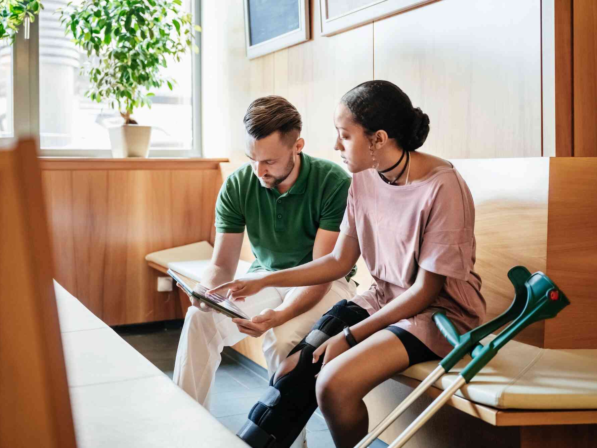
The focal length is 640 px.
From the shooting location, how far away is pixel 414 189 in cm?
176

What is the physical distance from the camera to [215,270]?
2368 millimetres

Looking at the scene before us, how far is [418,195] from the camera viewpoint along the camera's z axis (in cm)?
174

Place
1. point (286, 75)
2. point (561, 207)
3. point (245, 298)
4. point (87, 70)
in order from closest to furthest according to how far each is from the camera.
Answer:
1. point (561, 207)
2. point (245, 298)
3. point (286, 75)
4. point (87, 70)

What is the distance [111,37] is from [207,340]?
8.05 ft

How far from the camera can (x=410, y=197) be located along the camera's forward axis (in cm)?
177

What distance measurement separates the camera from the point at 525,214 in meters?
1.89

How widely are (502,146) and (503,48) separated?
0.32m

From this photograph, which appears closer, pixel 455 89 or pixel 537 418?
pixel 537 418

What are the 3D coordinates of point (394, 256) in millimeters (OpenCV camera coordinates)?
(274, 94, 1825)

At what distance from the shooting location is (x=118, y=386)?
3.90 ft

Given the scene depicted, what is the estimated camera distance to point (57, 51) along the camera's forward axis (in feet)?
13.9

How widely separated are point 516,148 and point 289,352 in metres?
0.98

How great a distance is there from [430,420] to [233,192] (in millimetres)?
1064

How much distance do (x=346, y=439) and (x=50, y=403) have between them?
4.10ft

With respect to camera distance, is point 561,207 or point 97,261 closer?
point 561,207

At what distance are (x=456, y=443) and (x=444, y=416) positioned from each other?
0.29 feet

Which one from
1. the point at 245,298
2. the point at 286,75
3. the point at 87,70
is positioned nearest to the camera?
the point at 245,298

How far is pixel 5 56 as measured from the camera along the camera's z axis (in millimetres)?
4100

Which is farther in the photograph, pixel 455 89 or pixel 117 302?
pixel 117 302

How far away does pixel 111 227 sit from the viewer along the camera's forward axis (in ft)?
12.8

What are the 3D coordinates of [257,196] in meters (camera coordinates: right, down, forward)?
(-0.15, -0.10, 2.35)

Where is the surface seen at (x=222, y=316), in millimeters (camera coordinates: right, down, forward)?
(-257, 311, 2151)
